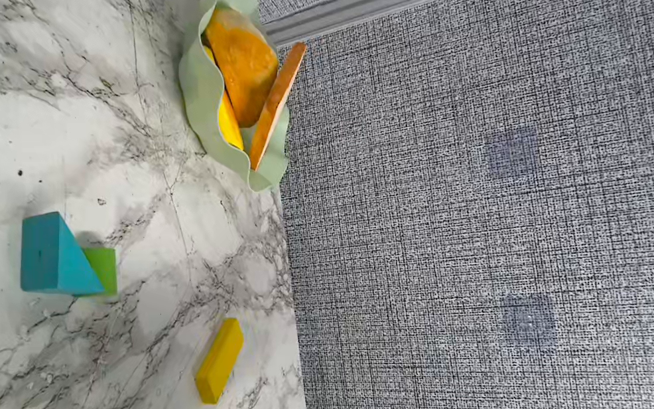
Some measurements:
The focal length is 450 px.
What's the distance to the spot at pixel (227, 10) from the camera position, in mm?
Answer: Around 424 millimetres
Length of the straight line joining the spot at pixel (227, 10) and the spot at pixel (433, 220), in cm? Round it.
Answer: Around 44 centimetres
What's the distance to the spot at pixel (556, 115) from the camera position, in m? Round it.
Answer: Around 0.71 metres
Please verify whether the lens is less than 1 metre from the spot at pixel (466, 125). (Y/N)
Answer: Y
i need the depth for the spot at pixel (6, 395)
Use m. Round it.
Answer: Around 0.20 metres
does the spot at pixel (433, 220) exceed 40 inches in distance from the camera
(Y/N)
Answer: N
